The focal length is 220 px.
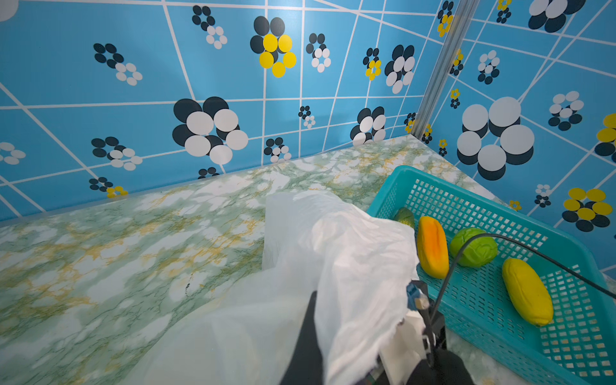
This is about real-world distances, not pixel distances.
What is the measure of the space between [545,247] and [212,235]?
64.4 cm

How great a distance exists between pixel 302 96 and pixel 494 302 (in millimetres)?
586

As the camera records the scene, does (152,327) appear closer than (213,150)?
Yes

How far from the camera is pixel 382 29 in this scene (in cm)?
57.1

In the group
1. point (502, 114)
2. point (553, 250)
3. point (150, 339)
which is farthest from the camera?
point (502, 114)

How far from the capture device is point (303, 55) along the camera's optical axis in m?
0.52

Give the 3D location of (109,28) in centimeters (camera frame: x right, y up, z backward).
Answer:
(-35.1, 23.2, -35.7)

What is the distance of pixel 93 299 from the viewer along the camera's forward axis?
33.6 cm

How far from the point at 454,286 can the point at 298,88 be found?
53.8 cm

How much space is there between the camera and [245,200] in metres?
0.51

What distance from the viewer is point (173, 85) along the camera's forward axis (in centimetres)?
43.9

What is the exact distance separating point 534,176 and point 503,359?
0.48 m

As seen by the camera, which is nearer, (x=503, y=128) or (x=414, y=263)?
(x=414, y=263)

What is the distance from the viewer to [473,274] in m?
0.43

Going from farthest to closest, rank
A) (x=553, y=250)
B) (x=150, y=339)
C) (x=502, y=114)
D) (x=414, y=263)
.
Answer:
(x=502, y=114) > (x=553, y=250) > (x=150, y=339) > (x=414, y=263)

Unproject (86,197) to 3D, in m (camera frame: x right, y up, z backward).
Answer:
(-0.524, -0.040, -0.480)

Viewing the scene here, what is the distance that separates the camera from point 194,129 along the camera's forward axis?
0.50 meters

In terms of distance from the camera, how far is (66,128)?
1.318 ft

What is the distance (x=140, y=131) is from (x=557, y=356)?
819 mm

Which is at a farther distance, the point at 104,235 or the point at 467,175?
the point at 467,175

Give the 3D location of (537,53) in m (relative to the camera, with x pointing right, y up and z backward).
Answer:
(0.527, 0.286, -0.525)

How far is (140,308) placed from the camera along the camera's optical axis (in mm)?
335

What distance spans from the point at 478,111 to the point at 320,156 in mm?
502
